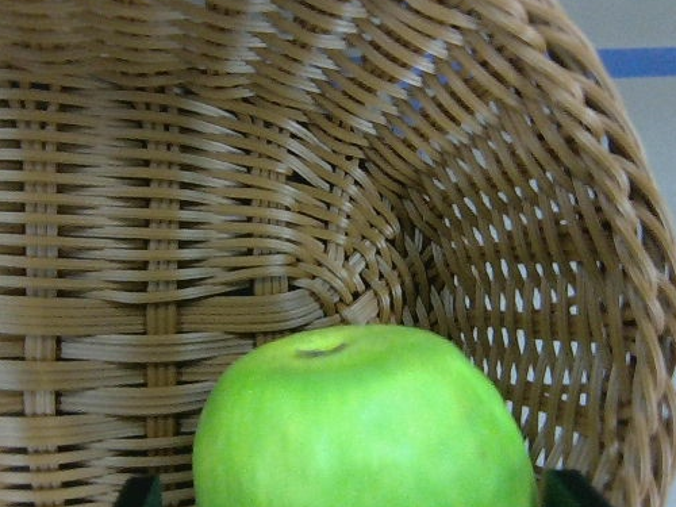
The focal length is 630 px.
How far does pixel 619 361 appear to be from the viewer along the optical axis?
0.560 feet

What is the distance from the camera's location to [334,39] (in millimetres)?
169

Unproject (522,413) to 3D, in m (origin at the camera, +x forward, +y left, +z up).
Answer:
(0.196, -0.057, -0.049)

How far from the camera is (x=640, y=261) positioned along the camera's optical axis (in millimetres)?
162

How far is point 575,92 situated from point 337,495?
108 mm

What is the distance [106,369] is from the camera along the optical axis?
183 millimetres

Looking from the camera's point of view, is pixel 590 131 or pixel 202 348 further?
pixel 202 348

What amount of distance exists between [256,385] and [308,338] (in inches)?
0.96

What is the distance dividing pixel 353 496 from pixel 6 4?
14.3 centimetres

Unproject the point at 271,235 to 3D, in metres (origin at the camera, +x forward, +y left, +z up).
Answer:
(0.193, 0.021, 0.005)

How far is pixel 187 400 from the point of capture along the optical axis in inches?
7.43

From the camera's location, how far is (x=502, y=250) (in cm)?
19.2

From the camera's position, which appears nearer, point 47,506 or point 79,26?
point 79,26

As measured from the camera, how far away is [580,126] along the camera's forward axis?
0.157m

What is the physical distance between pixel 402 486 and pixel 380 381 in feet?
0.078

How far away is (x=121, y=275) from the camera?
0.589 feet

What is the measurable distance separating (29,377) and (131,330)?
3.1 cm

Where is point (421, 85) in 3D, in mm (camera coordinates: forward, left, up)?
(174, -23, 46)

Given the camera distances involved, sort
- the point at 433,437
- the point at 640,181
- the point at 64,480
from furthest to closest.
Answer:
the point at 64,480, the point at 640,181, the point at 433,437

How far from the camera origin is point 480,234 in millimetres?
198

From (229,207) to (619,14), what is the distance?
169 mm

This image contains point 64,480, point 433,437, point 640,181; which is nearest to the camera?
point 433,437

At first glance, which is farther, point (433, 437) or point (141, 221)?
point (141, 221)
